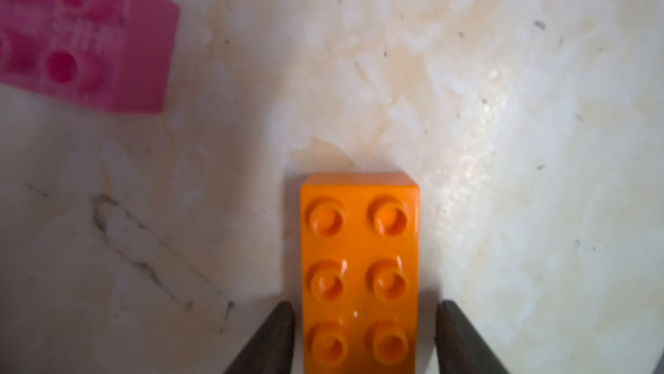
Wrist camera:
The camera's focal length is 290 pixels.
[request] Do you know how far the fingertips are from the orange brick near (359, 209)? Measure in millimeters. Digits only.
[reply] 41
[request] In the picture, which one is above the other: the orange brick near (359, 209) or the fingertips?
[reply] the orange brick near (359, 209)
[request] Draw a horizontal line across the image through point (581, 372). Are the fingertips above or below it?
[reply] above
